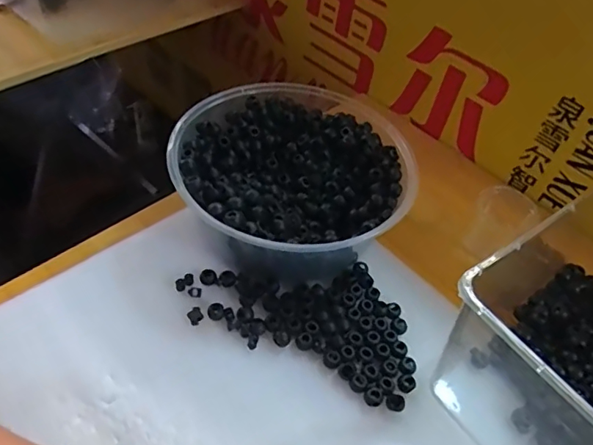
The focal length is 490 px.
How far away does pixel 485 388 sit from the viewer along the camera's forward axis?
0.445 metres

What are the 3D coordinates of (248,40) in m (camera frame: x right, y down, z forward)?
(-0.094, -0.355, 0.961)

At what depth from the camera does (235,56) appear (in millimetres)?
1015

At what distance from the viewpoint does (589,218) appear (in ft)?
2.426

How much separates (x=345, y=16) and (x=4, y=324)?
1.979 feet

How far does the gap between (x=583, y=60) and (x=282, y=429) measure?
88.2cm

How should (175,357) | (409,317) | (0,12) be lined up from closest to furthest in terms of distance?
(175,357)
(409,317)
(0,12)

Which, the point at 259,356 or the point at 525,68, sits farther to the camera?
the point at 525,68

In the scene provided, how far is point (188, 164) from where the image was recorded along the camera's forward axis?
0.478 meters

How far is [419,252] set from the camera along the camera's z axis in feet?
1.862

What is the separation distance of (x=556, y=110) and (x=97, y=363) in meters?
0.558

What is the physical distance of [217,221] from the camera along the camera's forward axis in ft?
1.392

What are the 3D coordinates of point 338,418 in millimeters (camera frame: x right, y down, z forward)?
(36, 166, 417)

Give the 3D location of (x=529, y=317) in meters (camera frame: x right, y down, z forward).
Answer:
(0.237, 0.097, 0.501)

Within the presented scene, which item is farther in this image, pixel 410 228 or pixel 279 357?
pixel 410 228

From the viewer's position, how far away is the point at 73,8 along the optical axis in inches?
31.73

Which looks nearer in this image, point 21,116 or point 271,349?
point 271,349

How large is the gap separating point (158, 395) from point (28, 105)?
2.706 ft

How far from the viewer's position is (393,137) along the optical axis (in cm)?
55.0

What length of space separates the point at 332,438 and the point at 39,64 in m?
0.630

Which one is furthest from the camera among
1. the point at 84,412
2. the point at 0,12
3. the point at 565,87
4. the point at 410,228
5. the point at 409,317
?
the point at 565,87

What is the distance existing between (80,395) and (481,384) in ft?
1.144

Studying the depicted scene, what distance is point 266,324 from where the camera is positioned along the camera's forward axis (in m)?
0.460
